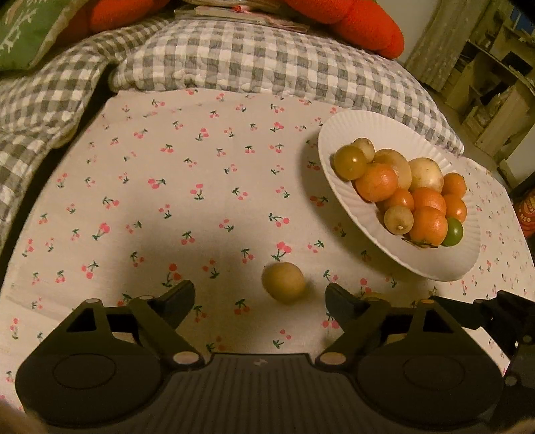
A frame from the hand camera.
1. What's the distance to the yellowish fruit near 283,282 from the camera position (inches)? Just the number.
6.6
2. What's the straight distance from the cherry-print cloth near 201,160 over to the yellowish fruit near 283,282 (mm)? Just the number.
145
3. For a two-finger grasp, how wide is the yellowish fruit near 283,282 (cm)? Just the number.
2.9
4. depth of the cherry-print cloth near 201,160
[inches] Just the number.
9.3
